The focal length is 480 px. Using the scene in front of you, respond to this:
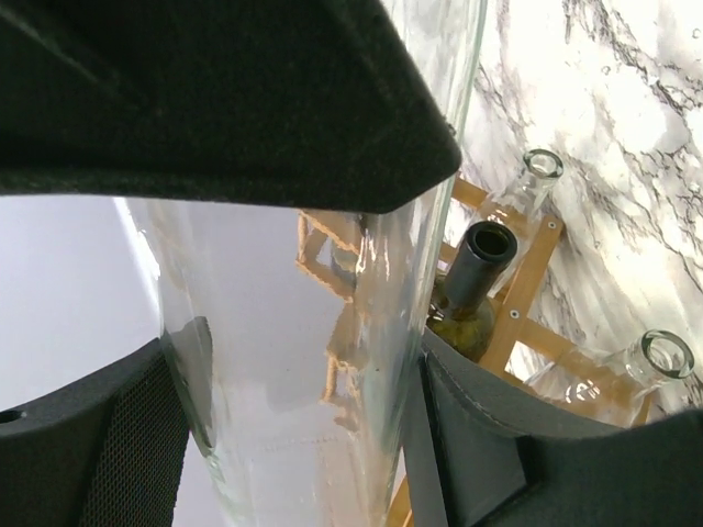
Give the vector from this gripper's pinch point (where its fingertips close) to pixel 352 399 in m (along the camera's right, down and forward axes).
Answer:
(0.017, 0.011, -0.037)

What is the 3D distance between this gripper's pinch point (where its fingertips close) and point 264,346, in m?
0.051

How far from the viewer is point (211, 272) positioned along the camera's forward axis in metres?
0.085

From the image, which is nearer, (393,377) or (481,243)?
(393,377)

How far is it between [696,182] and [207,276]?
342 millimetres

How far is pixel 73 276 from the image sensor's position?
663mm

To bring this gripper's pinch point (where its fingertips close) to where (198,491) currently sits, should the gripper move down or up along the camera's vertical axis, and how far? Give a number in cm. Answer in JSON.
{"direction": "down", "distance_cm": 27.4}

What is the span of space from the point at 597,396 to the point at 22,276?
72.4 cm

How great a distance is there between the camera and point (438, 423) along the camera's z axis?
103 mm

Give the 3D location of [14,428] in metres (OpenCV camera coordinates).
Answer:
(-0.047, 0.023, 0.063)

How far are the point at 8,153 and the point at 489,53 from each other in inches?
21.53

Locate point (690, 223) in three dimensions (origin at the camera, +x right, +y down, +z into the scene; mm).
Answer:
(222, -26, 324)

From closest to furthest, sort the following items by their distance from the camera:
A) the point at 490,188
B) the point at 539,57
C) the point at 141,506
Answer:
1. the point at 141,506
2. the point at 539,57
3. the point at 490,188

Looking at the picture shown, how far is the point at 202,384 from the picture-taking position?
10.4 centimetres

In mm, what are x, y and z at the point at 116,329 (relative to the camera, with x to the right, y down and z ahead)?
(-329, 93, 645)

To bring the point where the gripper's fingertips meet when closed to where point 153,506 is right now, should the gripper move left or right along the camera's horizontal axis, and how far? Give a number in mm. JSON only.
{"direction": "left", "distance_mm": 26}

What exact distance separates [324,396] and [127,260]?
65.7 centimetres

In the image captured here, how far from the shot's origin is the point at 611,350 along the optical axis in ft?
1.369

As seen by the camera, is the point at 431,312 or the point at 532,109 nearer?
the point at 431,312

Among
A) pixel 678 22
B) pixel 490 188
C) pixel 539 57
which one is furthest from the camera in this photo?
pixel 490 188

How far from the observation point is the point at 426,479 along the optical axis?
0.371ft

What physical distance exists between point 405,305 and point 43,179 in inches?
2.79

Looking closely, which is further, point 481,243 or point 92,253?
point 92,253

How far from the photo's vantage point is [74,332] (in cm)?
63.6

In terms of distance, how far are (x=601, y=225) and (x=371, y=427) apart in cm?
35.5

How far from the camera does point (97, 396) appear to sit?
8.1 cm

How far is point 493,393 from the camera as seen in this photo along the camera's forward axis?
8.9 cm
